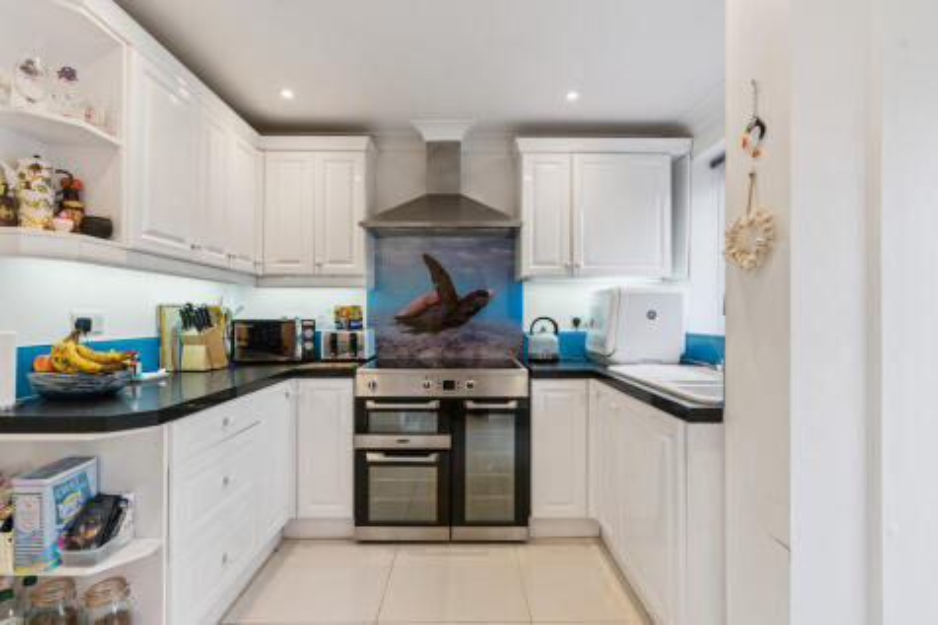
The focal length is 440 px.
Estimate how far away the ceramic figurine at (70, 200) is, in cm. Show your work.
Edge pixels: (71, 172), (71, 231)
Physical span ≈ 19.2 cm
Span in pixels = 231 - 172 = 59 px
Distance from the camera = focal length × physical span / span in pixels = 440 × 19.2 / 59 = 143.2 cm
